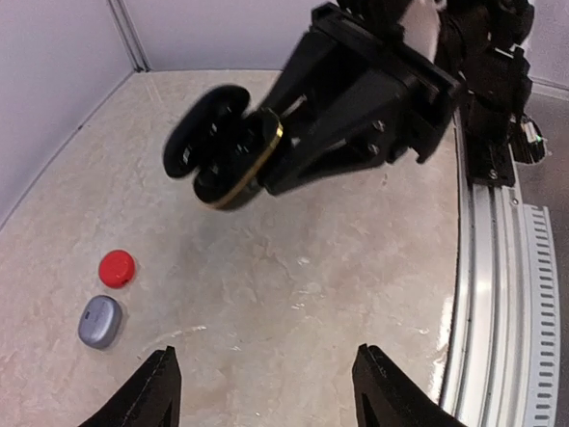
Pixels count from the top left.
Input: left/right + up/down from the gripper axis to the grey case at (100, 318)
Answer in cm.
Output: It's 17.7 centimeters to the left and 17.9 centimeters down.
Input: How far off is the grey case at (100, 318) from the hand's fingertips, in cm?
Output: That's about 30.7 centimeters.
